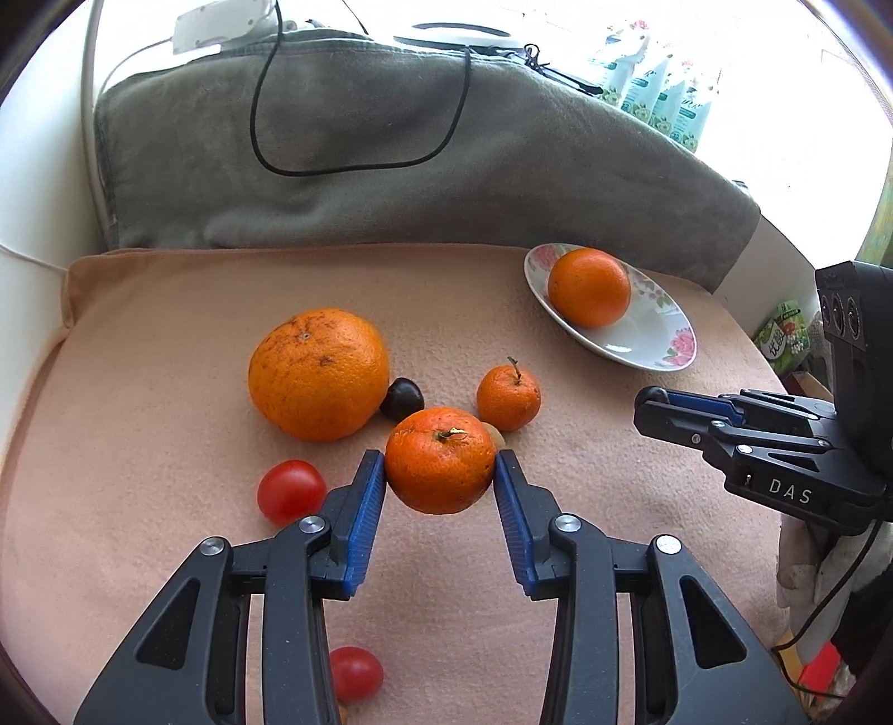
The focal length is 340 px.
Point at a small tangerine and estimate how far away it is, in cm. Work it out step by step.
Pixel: (508, 397)
Opposite edges: (484, 375), (529, 422)
Apparent size = √((529 − 484)² + (422 − 375)²) = 65 px
True size ≈ 3.6 cm
Distance from the camera = focal length × true size / apparent size = 340 × 3.6 / 65 = 18.8 cm
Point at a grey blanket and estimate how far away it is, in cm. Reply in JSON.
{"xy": [390, 206], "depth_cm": 25.2}
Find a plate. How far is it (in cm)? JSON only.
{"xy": [653, 340], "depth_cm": 27.3}
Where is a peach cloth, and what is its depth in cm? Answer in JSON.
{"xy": [167, 390], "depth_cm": 16.5}
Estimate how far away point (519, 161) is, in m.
0.240
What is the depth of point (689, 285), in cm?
40.2
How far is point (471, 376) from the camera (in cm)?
22.0
